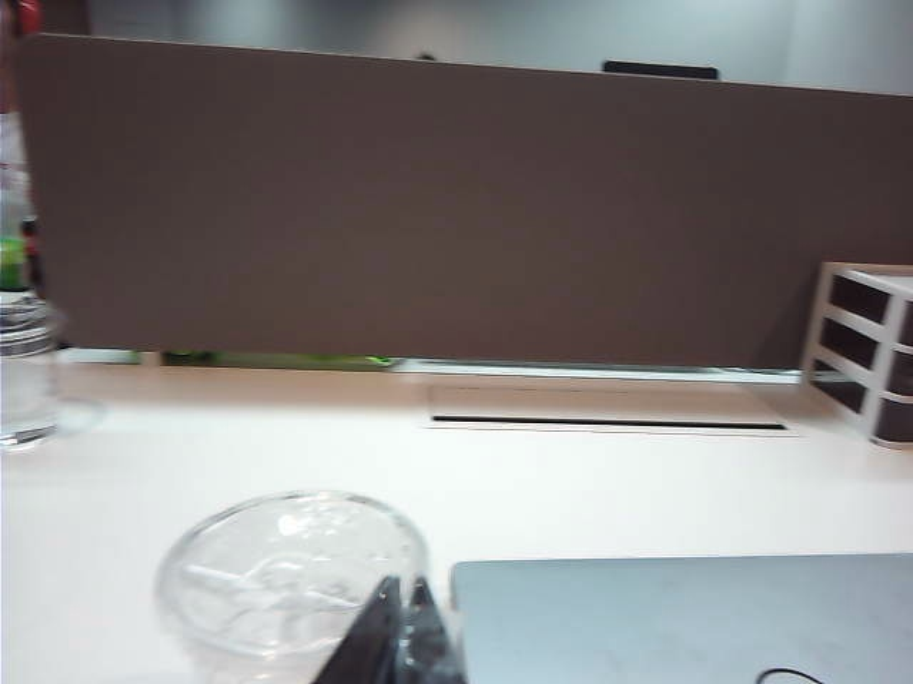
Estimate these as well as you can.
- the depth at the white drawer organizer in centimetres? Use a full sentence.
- The z-distance from the camera to the white drawer organizer is 68.8 cm.
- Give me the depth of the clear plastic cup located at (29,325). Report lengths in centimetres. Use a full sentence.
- The clear plastic cup located at (29,325) sits 51.8 cm from the camera.
